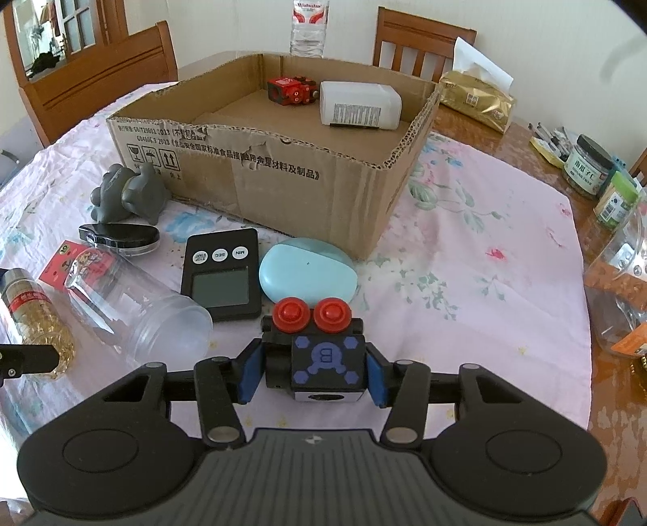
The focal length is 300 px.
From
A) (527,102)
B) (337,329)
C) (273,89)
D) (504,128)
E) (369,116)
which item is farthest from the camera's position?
(527,102)

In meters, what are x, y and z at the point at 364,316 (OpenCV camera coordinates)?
(0.031, 0.023, 0.178)

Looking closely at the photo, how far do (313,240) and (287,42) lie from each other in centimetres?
138.3

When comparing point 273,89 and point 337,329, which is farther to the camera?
point 273,89

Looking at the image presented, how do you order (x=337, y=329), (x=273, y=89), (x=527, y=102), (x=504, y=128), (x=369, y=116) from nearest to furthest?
(x=337, y=329)
(x=369, y=116)
(x=273, y=89)
(x=504, y=128)
(x=527, y=102)

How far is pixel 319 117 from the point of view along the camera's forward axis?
310 millimetres

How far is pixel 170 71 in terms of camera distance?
1.749 ft

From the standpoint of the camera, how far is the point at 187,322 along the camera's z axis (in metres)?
0.134

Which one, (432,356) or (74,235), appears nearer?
(432,356)

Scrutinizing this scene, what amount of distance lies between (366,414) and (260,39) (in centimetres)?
156.7

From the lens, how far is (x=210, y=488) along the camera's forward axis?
0.040 m

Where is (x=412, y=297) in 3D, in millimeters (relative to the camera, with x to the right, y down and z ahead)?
(64, 13, 187)

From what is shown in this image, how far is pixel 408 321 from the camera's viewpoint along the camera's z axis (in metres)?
0.177

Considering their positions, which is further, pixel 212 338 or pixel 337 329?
pixel 212 338

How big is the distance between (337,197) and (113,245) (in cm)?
16.0

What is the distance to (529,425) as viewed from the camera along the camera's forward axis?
50 millimetres

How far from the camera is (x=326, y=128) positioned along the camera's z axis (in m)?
0.293

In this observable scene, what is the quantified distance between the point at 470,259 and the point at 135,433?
0.750 feet

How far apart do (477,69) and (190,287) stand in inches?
19.67

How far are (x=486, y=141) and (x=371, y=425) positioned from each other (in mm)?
403

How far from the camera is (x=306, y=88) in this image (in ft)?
1.020

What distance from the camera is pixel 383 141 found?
27.9 centimetres

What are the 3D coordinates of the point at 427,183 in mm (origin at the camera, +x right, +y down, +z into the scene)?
(108, -90, 262)
